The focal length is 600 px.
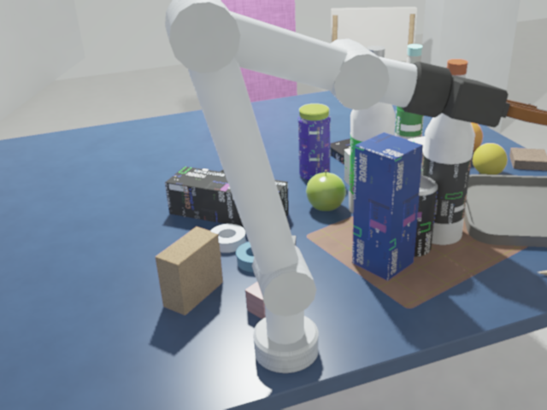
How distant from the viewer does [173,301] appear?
875mm

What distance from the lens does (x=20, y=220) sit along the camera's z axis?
3.740 ft

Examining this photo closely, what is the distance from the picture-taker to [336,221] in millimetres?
1088

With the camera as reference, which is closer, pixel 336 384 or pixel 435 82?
pixel 435 82

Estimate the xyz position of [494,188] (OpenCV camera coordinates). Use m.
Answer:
(0.432, -0.033, 1.167)

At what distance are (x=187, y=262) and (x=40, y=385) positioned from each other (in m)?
0.242

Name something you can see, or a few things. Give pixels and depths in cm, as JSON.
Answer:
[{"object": "tray", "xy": [532, 213], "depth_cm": 107.9}, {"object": "box", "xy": [529, 159], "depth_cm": 123.4}, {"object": "bottle", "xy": [449, 166], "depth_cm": 93.8}]

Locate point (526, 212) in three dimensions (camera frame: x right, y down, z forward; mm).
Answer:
(458, 13, 1083)

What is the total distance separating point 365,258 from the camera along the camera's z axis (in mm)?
943

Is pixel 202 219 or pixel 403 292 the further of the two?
pixel 202 219

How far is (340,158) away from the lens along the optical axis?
4.265 feet

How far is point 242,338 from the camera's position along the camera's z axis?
0.826 m

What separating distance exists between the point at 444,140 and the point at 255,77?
144.4 centimetres

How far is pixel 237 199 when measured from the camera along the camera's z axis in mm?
663

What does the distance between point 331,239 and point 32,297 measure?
1.595ft

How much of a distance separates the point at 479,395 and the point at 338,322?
1242 mm

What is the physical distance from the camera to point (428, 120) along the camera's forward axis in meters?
1.504
